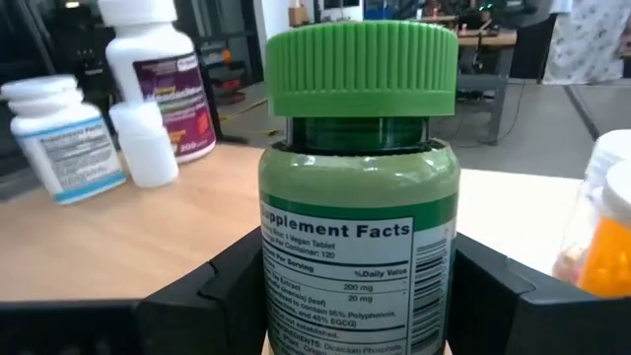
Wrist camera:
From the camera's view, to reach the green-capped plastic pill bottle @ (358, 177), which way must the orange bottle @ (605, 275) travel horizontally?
left
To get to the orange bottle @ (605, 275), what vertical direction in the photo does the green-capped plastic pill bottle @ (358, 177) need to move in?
down
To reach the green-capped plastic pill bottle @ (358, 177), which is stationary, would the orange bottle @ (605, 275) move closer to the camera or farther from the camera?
closer
